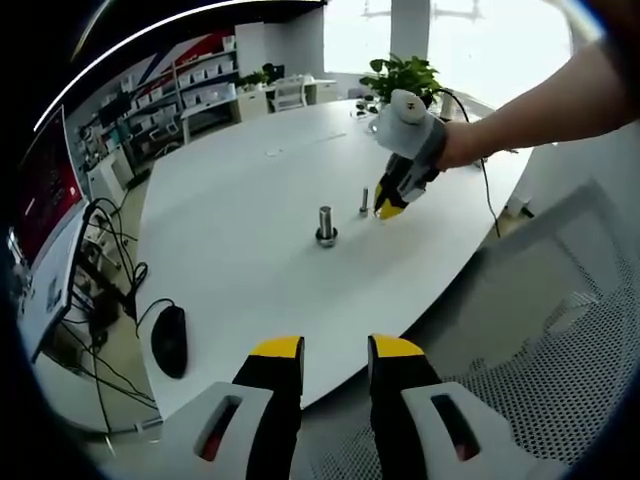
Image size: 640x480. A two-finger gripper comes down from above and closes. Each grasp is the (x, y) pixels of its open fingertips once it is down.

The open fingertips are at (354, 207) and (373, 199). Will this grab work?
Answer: Yes

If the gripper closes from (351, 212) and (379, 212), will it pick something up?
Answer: No

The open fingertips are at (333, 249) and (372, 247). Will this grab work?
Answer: No

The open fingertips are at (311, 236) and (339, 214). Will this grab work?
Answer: Yes

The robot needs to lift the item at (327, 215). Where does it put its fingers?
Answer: [[313, 228], [339, 221]]

